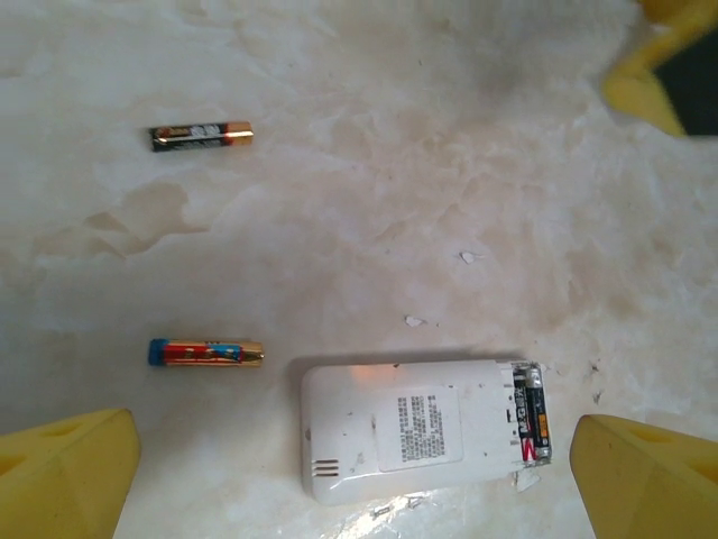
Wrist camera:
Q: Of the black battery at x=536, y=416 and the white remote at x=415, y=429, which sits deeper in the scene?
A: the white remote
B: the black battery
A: B
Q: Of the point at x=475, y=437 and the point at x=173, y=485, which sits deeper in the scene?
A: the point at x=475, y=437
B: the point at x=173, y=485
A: A
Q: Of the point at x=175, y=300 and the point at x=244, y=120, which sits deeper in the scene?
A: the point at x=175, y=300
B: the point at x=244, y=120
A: B
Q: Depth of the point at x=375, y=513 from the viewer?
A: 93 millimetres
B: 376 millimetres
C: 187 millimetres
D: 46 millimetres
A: C
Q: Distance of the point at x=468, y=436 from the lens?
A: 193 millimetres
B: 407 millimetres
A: A
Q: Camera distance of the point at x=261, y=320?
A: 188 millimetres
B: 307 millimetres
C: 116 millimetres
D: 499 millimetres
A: A
